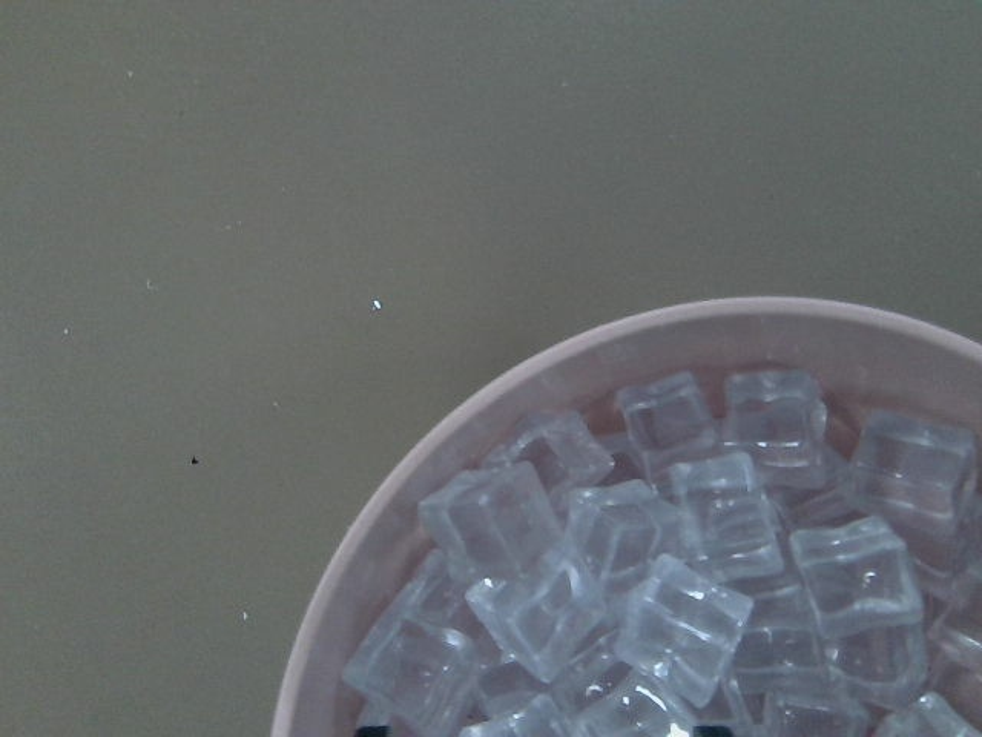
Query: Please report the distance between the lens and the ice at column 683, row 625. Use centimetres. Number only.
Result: 17.1
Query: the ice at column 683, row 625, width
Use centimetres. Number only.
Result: 2.7
